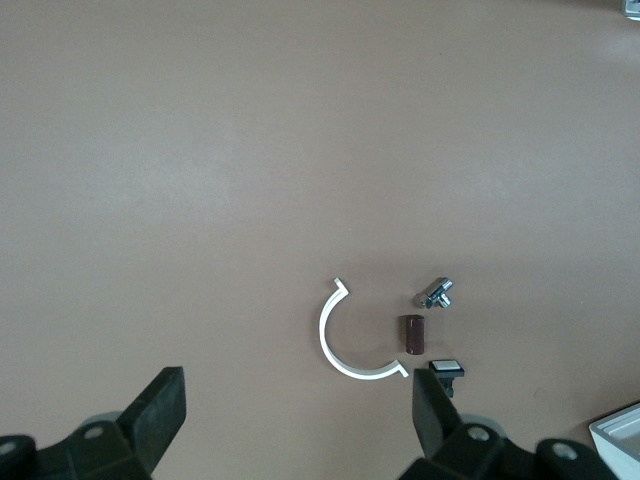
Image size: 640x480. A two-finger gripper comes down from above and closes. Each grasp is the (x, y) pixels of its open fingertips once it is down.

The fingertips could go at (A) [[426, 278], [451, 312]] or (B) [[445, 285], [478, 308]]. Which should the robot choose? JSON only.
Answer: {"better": "A", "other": "finger_hits_object"}

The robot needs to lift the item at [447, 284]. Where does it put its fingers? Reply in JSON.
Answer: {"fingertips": [[428, 284], [450, 307]]}

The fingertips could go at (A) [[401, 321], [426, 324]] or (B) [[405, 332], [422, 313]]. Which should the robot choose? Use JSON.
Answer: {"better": "A", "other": "finger_hits_object"}

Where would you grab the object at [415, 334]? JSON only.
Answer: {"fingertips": [[400, 334], [426, 334]]}

